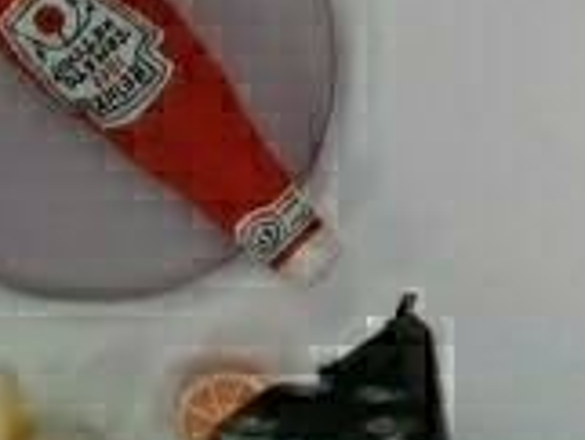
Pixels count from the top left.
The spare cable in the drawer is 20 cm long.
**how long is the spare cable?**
The spare cable is 20 cm long.

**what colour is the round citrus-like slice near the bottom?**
orange

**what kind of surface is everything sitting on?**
a plain, pale surface

**In this picture, how far from the camera is the surface at <150, 194> in inches? A rough figure will do. Digits only.**
22

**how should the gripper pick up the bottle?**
grip it firmly around the narrow neck

**How much distance lies between the surface at <517, 96> and the ketchup at pixel <147, 100>, point to point in inches? A rough figure will do. Digits only.**
7

**Work out how far the surface at <314, 49> is from the surface at <525, 212>. [inches] A rough figure will do. Digits only.**
5

